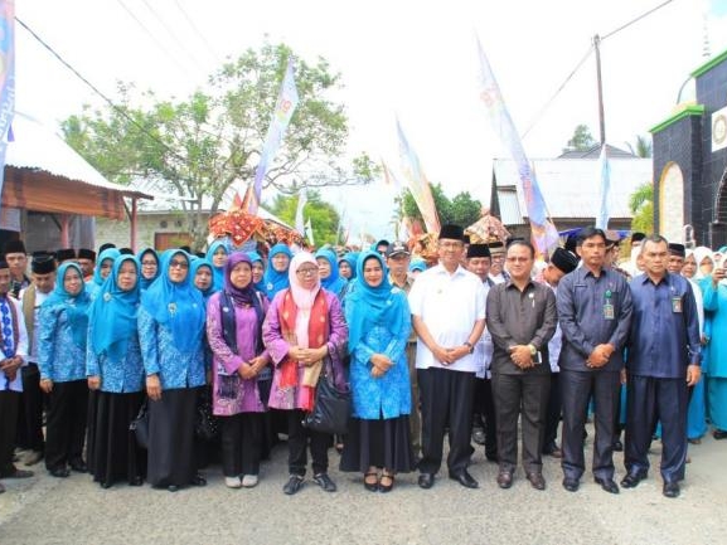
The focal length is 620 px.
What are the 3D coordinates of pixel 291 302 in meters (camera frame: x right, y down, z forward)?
(-0.51, 0.22, 4.47)

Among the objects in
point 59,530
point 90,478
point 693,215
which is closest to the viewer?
point 59,530

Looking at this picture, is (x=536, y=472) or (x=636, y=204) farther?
(x=636, y=204)

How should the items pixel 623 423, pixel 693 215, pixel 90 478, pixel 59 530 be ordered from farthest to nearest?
pixel 693 215 > pixel 623 423 > pixel 90 478 > pixel 59 530

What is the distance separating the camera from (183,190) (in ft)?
69.3

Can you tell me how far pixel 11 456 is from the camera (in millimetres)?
4815

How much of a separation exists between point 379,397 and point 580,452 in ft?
5.04

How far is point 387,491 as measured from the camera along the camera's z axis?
4412 millimetres

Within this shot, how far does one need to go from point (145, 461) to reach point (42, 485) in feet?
2.53

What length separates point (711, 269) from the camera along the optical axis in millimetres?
6018

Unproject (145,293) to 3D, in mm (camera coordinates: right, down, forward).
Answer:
(-1569, 154, 4519)

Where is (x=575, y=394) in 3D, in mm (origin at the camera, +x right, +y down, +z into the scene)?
(1522, 878, 4452)

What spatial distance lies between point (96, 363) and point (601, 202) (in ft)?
24.5

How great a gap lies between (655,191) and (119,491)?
11534mm

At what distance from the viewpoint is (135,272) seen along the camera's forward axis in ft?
15.3

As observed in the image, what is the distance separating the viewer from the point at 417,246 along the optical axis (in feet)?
26.4

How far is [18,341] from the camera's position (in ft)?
15.6

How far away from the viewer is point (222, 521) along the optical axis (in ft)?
12.8

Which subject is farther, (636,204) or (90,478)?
(636,204)

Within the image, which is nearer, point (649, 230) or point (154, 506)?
point (154, 506)

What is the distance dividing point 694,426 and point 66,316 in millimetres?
5390

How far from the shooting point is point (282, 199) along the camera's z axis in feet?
180

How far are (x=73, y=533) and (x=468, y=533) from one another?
7.78 ft
